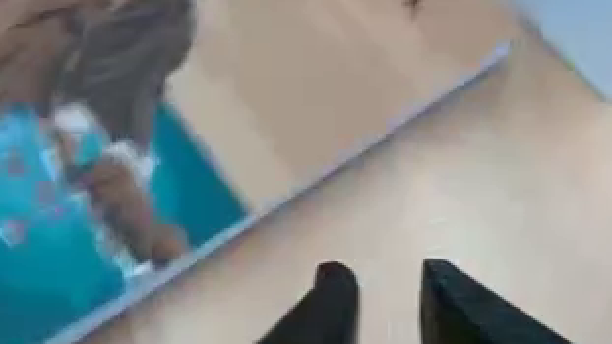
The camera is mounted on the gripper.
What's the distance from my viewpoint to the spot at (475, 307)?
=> Around 83 millimetres
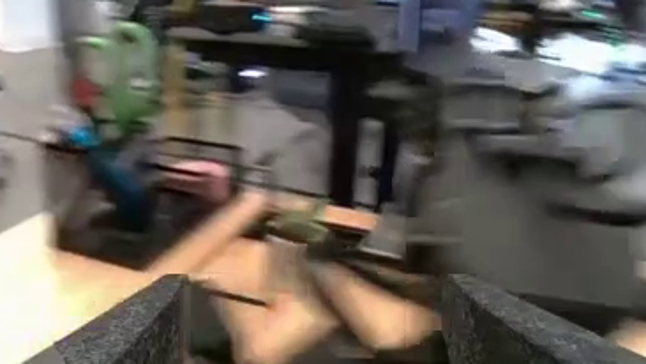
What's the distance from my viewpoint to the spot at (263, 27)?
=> Around 1150 millimetres
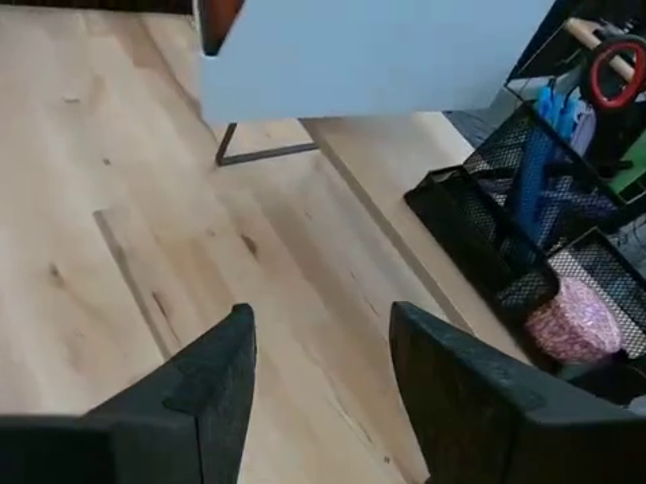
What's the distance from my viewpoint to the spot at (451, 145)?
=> Around 474 millimetres
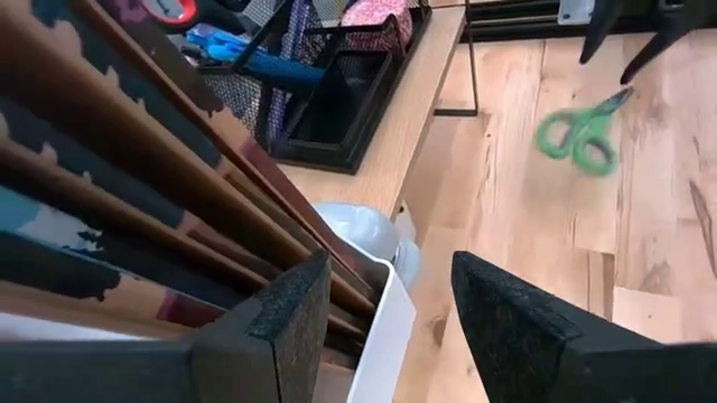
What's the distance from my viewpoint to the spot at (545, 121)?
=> Around 433 millimetres
